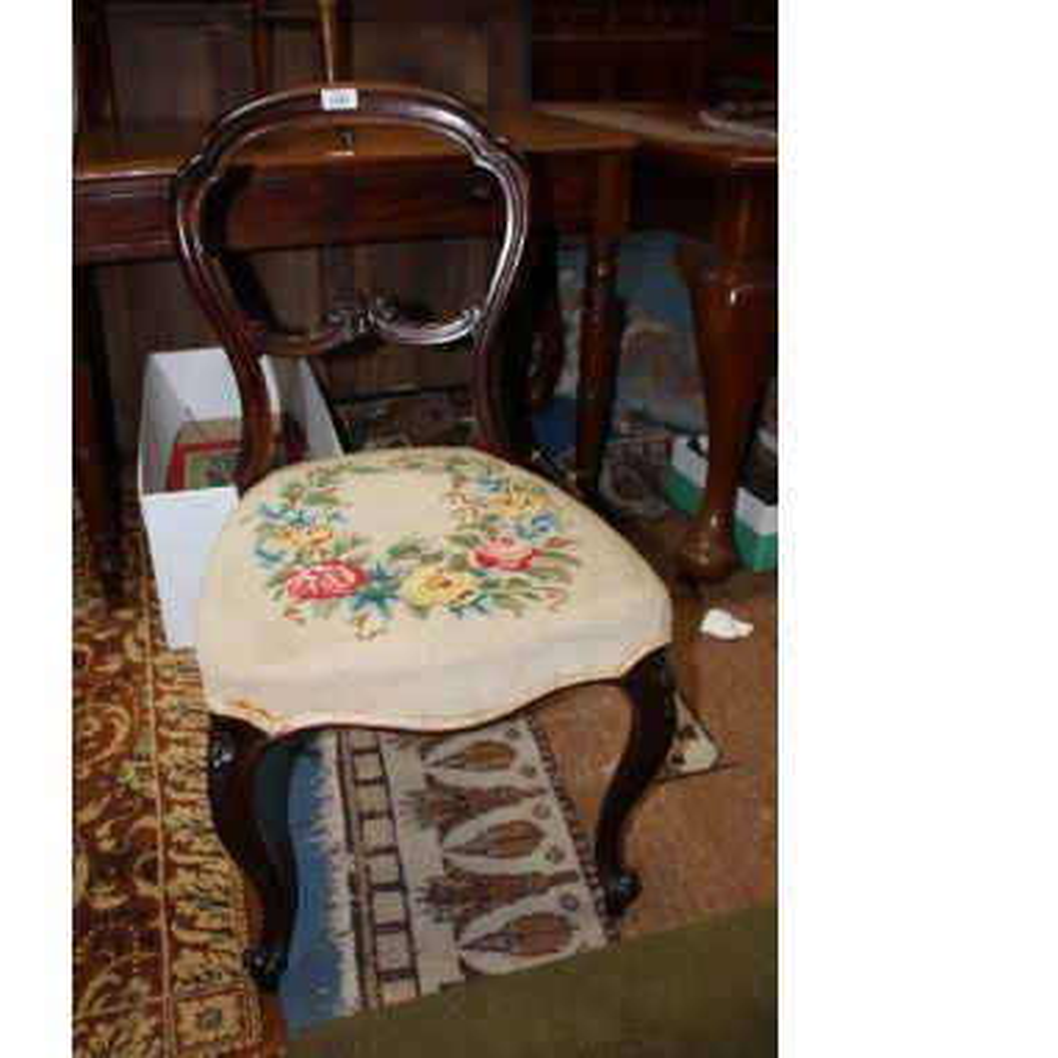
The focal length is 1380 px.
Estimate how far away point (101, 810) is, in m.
1.68
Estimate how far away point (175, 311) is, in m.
2.39
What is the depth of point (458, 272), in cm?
251.1
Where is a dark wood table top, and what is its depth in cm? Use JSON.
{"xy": [325, 148], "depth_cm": 181.9}
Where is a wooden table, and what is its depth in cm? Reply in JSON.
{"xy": [339, 214], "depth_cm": 178.5}
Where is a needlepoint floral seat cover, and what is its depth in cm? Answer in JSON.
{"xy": [414, 594], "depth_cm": 133.6}
